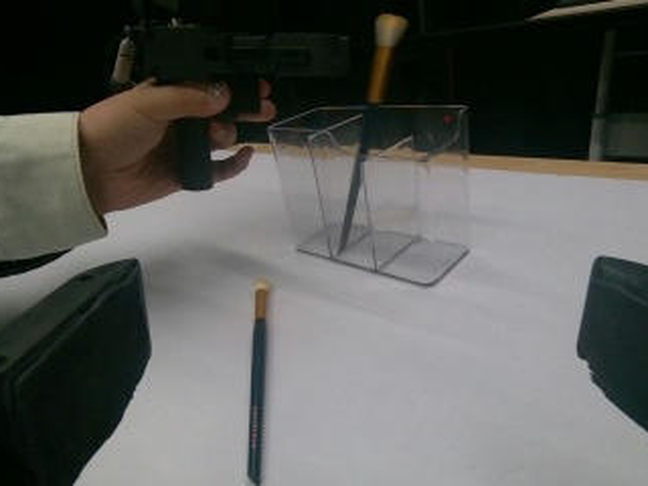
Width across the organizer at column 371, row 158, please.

13.3 cm

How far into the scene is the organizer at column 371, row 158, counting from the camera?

26.3 cm

